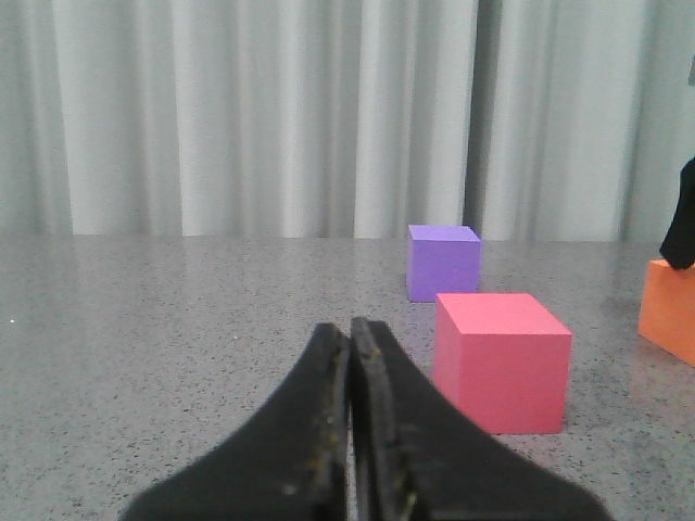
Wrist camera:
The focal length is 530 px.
Query: I'd like the distance from the camera to the point at (x=655, y=43). Answer in metres. Leave out the unit.
Result: 0.702
Query: Relative to the camera, is the point at (x=125, y=379) farther off than the point at (x=294, y=140)? True or false?
Result: false
Query: What is the direct line distance between the point at (x=8, y=304) and the point at (x=93, y=134) (metres)? Leave out the unit.
Result: 0.291
